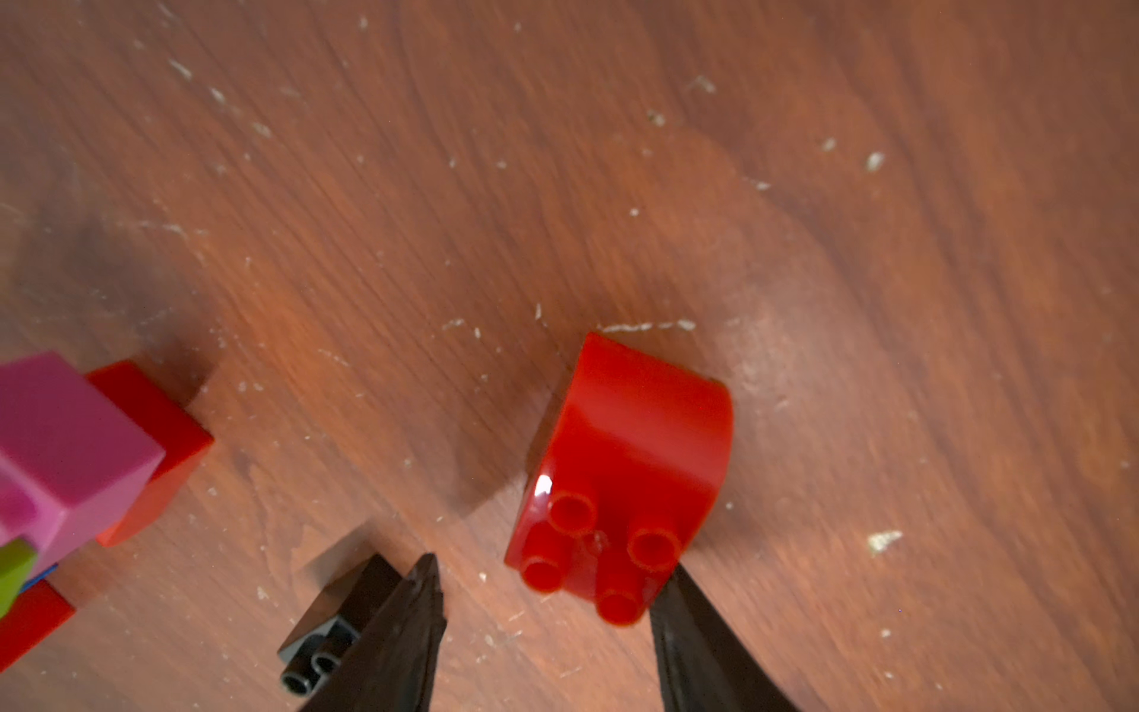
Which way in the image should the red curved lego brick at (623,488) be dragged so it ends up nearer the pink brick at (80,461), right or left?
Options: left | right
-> left
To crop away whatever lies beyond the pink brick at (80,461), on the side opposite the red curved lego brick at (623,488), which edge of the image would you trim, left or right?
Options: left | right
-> left
